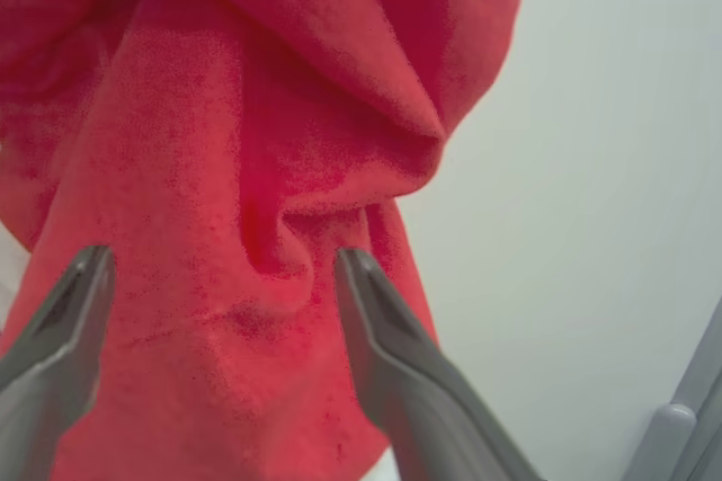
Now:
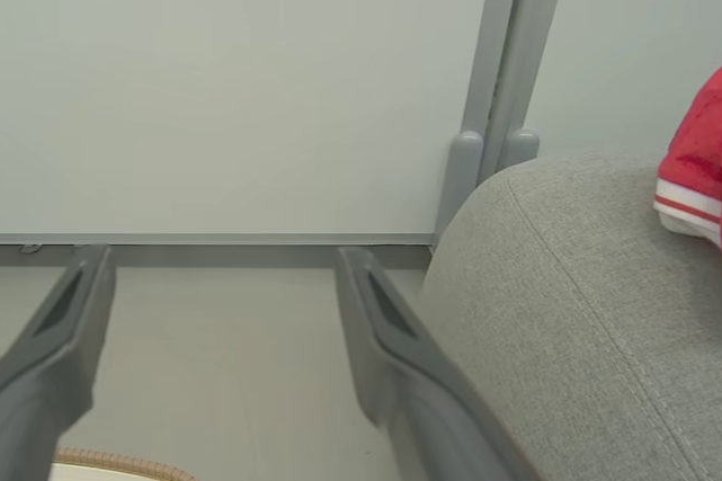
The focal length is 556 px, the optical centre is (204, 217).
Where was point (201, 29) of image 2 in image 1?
[406, 226]
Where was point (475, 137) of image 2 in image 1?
[687, 413]
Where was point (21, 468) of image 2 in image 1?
on the gripper
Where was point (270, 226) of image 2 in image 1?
hidden
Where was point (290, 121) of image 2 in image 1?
[475, 336]
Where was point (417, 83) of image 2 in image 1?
[631, 339]
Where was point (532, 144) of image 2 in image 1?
out of view
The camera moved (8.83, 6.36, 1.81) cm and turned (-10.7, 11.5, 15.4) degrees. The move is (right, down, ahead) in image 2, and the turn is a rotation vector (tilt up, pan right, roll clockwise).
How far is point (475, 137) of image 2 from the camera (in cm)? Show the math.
In image 1: (687, 413)
Lens distortion: too large to triangulate
Estimated depth: about 68.4 cm
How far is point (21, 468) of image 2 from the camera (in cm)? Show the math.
In image 1: it moves with the camera, so can't triangulate
Estimated depth: about 7.0 cm
